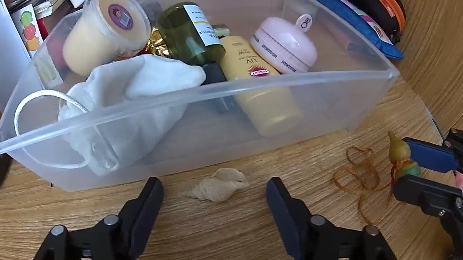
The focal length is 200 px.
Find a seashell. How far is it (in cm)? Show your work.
Pixel: (218, 188)
Edges: (199, 199), (242, 172)
Span in the image = sqrt((242 - 199)^2 + (199 - 172)^2) = 51 px
Real span ≈ 3.2 cm
Distance from the camera = focal length * real span / span in the image = 200 * 3.2 / 51 = 12.5 cm
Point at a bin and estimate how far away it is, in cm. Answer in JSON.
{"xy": [280, 80], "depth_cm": 7.2}
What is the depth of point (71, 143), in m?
0.065
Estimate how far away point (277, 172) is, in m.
0.129
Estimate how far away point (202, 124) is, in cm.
8.4
